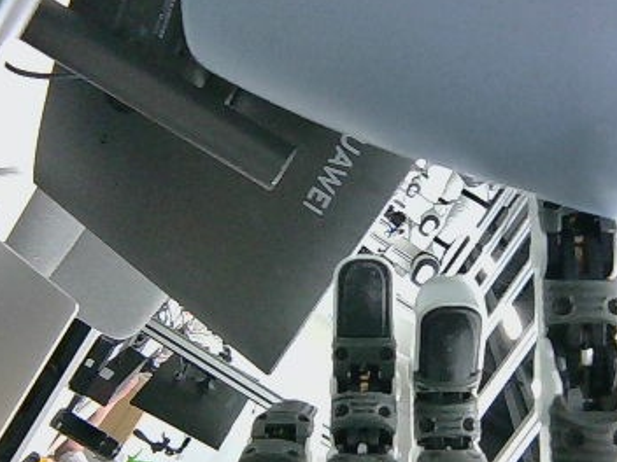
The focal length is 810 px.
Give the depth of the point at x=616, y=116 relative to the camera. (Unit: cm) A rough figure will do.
12cm
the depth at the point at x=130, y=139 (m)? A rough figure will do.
0.74m
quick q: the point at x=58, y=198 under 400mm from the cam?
nope
